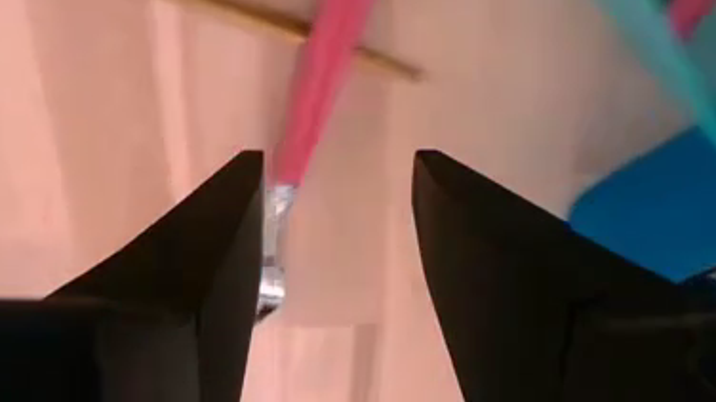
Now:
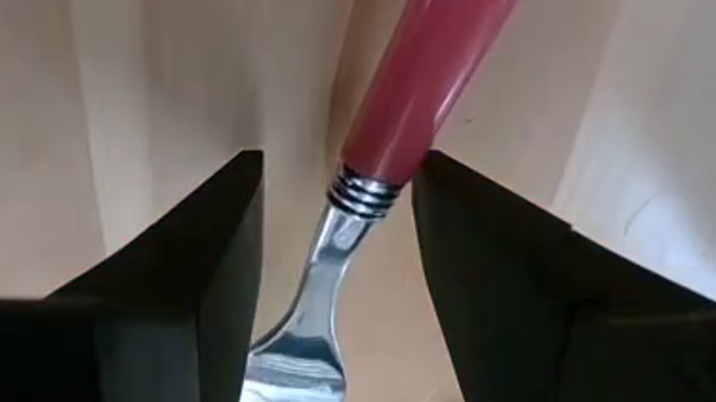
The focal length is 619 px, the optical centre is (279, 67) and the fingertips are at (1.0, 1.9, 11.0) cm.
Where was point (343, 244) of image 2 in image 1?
[280, 213]
